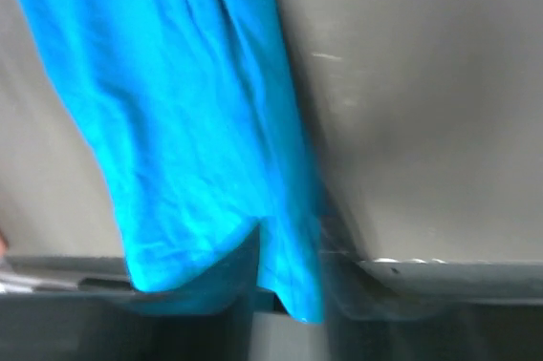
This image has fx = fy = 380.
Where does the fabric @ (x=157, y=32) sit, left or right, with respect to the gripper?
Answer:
left
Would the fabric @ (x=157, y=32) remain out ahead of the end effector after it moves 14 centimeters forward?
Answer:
No
